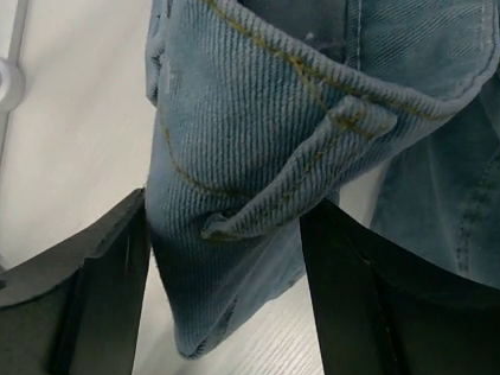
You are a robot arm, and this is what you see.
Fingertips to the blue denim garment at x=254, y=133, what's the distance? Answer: 0.05 metres.
